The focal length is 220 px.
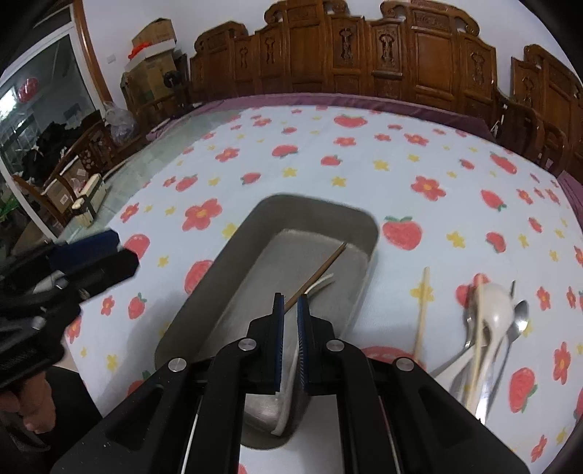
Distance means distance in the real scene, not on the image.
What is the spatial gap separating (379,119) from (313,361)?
0.550 meters

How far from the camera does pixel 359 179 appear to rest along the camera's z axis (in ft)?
1.015

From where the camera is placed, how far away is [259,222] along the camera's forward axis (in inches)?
9.20

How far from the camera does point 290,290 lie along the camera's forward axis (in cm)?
21.7

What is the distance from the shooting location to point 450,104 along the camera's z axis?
716 millimetres

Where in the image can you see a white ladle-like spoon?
[492,306]

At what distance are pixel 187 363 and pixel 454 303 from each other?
22.7cm

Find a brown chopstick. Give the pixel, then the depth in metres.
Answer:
(321, 272), 0.222 metres

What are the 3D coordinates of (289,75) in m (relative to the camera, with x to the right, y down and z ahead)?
(-0.002, -1.015, 1.058)

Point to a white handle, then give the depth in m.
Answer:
(288, 394), 0.153 m

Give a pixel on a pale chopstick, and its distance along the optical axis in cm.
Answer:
[421,310], 17.9 cm

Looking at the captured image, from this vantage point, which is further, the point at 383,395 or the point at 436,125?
the point at 436,125

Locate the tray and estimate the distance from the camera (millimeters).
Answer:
[207,279], 182 millimeters

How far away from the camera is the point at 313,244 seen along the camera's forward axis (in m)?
0.246

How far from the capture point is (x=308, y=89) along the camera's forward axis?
1065mm

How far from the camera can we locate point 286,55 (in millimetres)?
978

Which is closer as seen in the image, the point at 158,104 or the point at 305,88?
the point at 305,88

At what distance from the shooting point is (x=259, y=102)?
106.9 centimetres

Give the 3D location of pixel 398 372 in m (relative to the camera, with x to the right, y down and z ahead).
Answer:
(0.036, 0.043, 0.061)

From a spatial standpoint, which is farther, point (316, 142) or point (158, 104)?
point (158, 104)

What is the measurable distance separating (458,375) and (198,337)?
242 mm

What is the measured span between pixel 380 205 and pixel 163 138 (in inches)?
31.56
